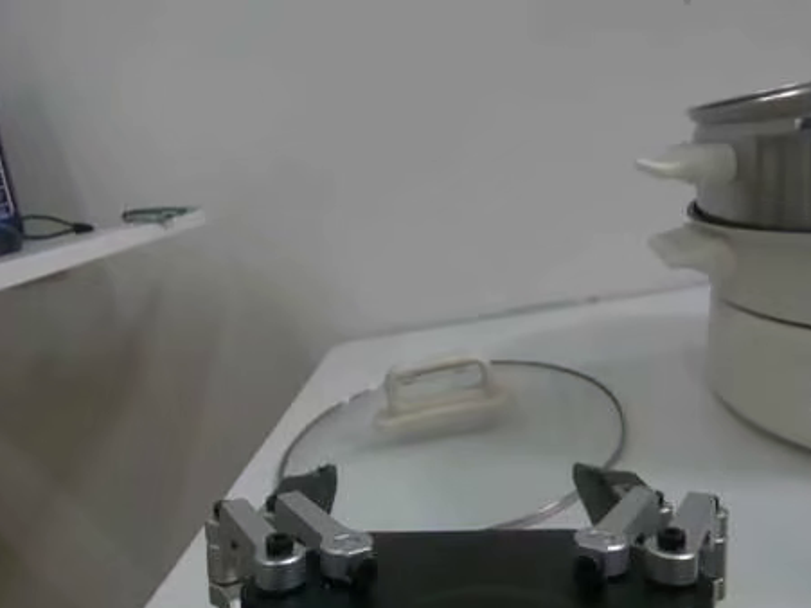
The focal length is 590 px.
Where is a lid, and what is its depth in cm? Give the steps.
Location: (454, 447)
Opposite edges: (294, 444), (623, 444)
Size in pixels = 623 - 294 = 329 px
Actual size ~ 28.6 cm
Distance from the camera = focal length * actual size / size in pixels = 590 * 28.6 / 329 = 51.3 cm
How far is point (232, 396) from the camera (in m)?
0.872
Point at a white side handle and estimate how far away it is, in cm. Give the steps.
Location: (695, 162)
Opposite edges: (637, 164), (736, 164)
Size in pixels = 736 - 637 = 99 px
Actual size ~ 6.1 cm
Distance from the camera = focal length * actual size / size in pixels = 590 * 6.1 / 99 = 36.4 cm
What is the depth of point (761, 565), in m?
0.306
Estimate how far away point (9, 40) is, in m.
0.751
